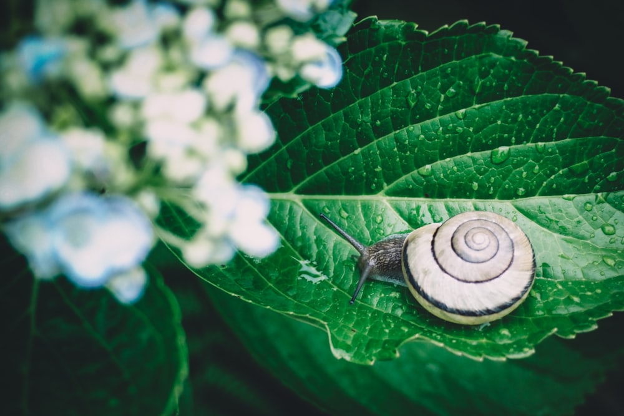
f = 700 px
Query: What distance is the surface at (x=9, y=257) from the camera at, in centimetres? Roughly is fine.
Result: ~18 centimetres.
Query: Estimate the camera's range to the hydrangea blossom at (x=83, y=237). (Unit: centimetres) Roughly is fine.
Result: ~14 centimetres.
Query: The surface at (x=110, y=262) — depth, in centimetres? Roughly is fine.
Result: ~14 centimetres.
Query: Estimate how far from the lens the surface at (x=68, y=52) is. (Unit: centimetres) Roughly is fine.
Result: ~14 centimetres.
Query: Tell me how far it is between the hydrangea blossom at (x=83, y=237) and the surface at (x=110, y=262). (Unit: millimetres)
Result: ~7 millimetres.
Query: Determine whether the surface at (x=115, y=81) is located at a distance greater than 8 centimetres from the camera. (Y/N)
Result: Y.
